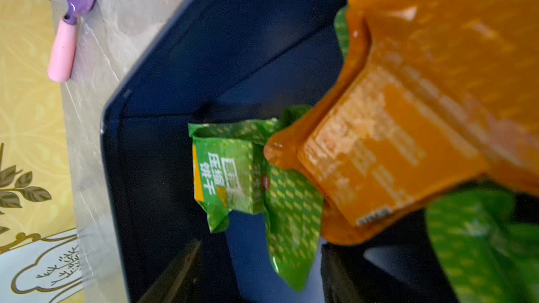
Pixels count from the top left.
Input: Which way in the onboard image, up or down, gets the tool pointing at the green packet located at (226, 178)?
Output: up
Input: Would the gripper still be short of the green packet located at (226, 178) after advancing 1 cm in the direction it points?
Output: Yes
Input: how much to nudge the hand left or right for the blue box located at (149, 184)
(in centimeters) A rough figure will do.
Output: left 6
Input: sideways move needed to align with the orange packet located at (395, 151) (centimeters)? A rough figure will do.
Output: right 4
